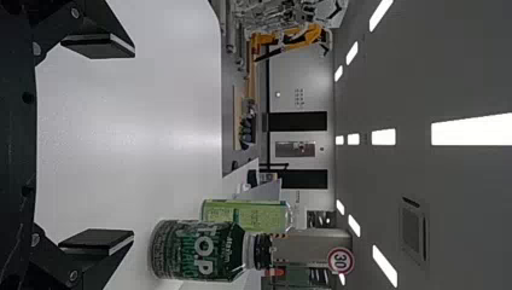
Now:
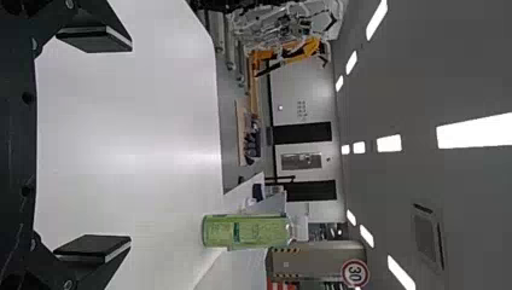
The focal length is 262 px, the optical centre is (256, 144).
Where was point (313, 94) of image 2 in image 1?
[311, 83]
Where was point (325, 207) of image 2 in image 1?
[315, 195]
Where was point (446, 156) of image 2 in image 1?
[439, 153]
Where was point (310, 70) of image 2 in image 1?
[311, 58]
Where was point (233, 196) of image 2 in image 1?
[229, 181]
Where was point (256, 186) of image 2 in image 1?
[251, 172]
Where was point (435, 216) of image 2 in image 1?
[421, 211]
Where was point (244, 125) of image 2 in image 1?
[241, 109]
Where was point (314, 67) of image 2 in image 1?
[314, 54]
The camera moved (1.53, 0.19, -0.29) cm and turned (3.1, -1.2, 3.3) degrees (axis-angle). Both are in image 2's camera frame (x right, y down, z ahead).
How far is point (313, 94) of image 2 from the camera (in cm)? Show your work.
In image 1: (311, 83)
Lens distortion: small
Corrected for the turn = (311, 83) rotated by (-3.1, 1.2, -3.3) degrees = (313, 94)
Disparity in x = 313 - 313 = 0 px, too small to triangulate
Depth ~ 1045.5 cm
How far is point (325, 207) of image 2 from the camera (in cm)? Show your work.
In image 1: (315, 195)
Lens distortion: small
Corrected for the turn = (315, 195) rotated by (-3.1, 1.2, -3.3) degrees = (325, 206)
Disparity in y = 206 - 207 = -1 px, too small to triangulate
Depth ~ 1061.6 cm
